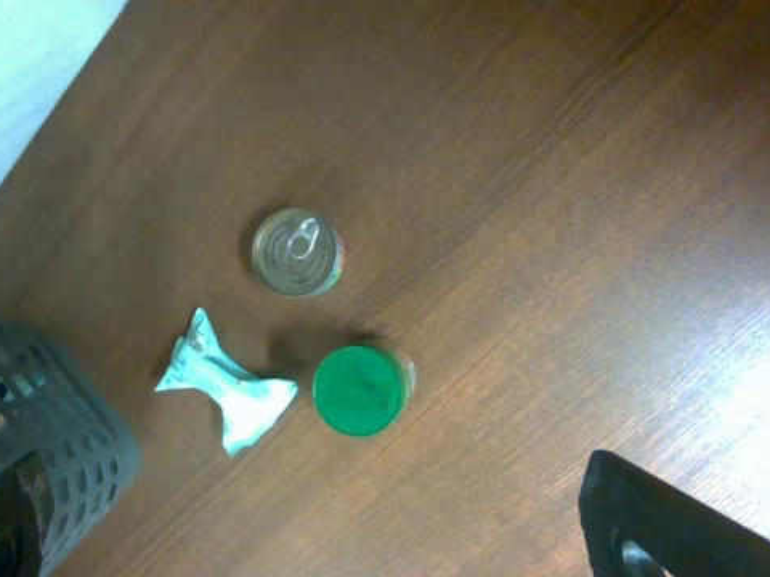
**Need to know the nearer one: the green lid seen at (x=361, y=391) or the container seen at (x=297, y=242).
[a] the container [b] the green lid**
b

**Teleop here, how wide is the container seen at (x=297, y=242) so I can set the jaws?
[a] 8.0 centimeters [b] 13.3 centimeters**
a

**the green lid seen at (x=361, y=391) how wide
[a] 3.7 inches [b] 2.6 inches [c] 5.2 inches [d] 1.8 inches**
b

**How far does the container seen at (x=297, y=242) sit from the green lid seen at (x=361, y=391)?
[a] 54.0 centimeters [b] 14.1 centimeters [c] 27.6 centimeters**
b

